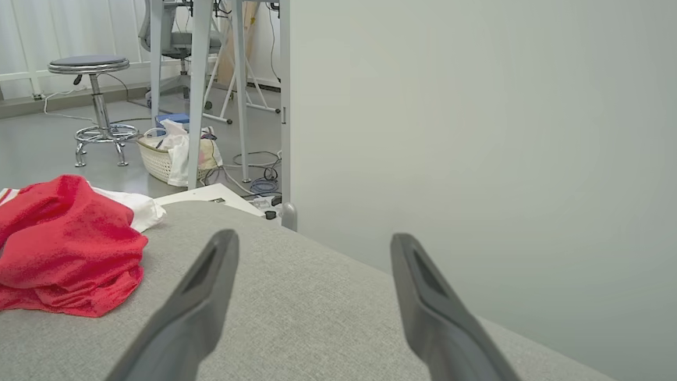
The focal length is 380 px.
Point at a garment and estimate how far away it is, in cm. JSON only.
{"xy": [51, 256], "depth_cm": 35.0}
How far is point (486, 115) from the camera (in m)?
0.503
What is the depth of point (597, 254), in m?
0.462
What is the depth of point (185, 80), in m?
2.919
